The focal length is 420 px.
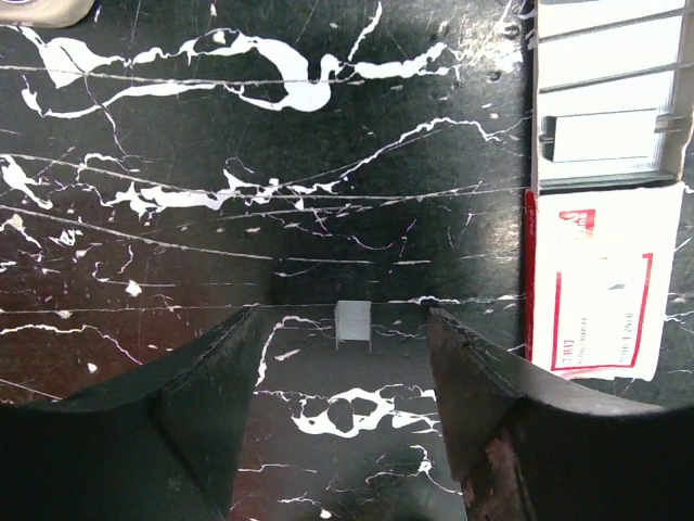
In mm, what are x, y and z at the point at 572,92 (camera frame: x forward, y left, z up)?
(115, -61, 47)

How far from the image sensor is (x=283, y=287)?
155mm

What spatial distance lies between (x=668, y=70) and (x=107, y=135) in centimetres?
16.8

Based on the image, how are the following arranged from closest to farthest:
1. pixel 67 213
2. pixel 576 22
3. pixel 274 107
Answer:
pixel 576 22, pixel 274 107, pixel 67 213

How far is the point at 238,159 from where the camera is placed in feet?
0.454

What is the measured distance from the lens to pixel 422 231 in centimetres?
14.0

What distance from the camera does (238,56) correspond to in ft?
0.413

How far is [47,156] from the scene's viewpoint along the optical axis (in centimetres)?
14.6

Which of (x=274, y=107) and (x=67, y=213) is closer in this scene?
(x=274, y=107)

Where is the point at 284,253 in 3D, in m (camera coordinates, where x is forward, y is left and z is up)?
(0.149, 0.023, 0.004)

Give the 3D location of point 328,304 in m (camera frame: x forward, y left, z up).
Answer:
(0.155, 0.008, -0.015)

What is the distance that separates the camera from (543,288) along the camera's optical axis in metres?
0.132

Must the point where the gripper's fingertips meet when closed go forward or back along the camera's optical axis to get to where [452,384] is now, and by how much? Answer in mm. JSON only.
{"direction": "back", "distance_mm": 32}

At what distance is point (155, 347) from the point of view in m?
0.173

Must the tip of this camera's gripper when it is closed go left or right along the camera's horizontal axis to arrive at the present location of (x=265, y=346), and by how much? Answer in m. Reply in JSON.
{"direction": "left", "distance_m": 0.031}

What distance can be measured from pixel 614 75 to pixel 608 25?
1.2 cm

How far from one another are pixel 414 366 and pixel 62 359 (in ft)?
0.497

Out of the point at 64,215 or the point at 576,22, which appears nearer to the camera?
the point at 576,22

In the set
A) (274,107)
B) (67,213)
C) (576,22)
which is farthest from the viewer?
(67,213)

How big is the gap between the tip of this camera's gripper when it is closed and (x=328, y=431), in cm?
6.0

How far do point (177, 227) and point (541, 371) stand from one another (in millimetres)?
124

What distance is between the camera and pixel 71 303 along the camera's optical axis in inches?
6.69

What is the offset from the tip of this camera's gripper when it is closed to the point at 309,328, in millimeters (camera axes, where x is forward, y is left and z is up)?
(11, 13, -5)

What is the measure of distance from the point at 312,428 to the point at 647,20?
0.177 metres

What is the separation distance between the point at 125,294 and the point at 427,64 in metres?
0.138

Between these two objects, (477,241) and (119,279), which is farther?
(119,279)

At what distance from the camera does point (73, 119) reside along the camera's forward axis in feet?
0.458
